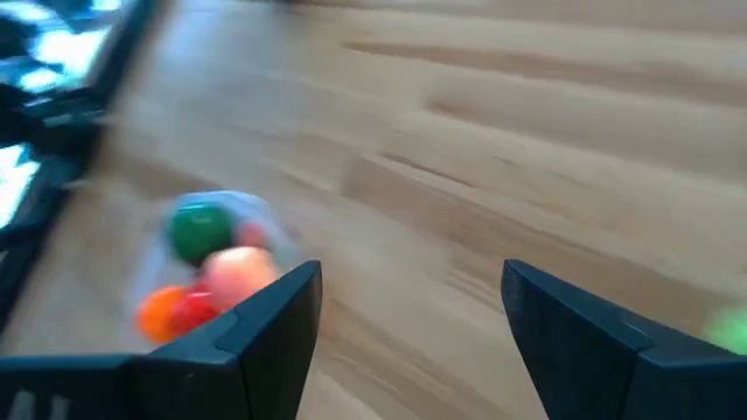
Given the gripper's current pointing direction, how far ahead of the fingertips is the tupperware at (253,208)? 0.228m
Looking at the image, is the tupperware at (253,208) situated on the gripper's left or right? left
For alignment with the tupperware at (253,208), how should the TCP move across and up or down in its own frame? left 0.124m, then down 0.062m
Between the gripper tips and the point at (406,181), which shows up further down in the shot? the gripper tips
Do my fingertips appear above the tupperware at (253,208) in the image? no
